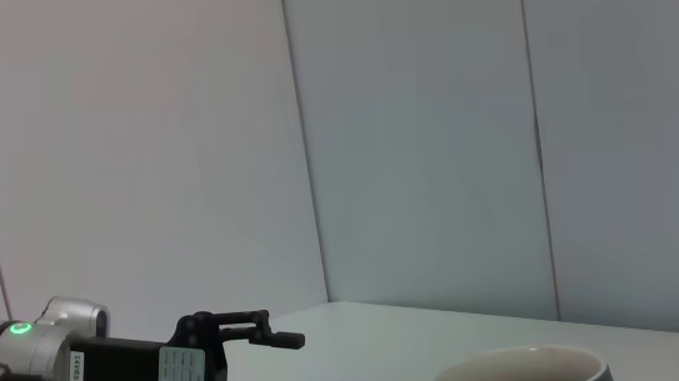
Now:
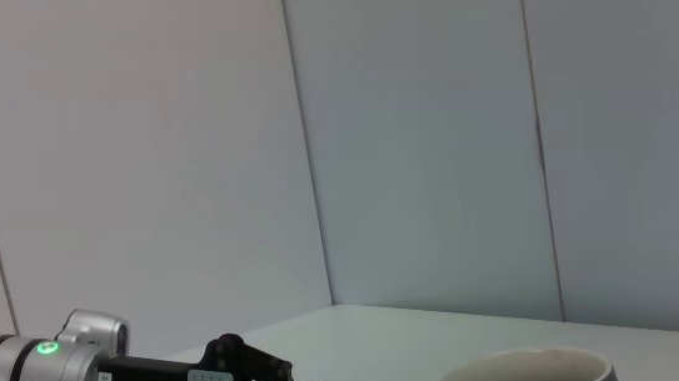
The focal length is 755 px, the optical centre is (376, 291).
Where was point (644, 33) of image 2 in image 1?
[643, 33]
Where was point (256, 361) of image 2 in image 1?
moved
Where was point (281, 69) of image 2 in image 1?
[280, 65]
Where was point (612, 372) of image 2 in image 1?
[607, 371]
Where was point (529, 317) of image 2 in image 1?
[525, 316]
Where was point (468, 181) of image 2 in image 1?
[465, 180]
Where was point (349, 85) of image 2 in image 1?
[348, 82]
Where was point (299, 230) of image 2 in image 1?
[296, 226]
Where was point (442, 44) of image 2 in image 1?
[441, 42]
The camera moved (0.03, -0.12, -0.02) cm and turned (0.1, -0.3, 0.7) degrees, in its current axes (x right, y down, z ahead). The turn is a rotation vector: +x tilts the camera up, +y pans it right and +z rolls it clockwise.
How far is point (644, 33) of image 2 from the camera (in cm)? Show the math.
Same point in image 1: (643, 33)
Lens distortion: small
Without the rotation = (643, 33) rotated by (-0.1, 0.3, -0.7) degrees = (644, 31)
Parallax in y = 31 − 33 = -2 px, too small to triangulate
Depth by eye ≈ 64.5 cm
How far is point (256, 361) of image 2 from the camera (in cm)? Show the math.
Same point in image 1: it moved, so can't triangulate
Depth by eye ≈ 51.3 cm
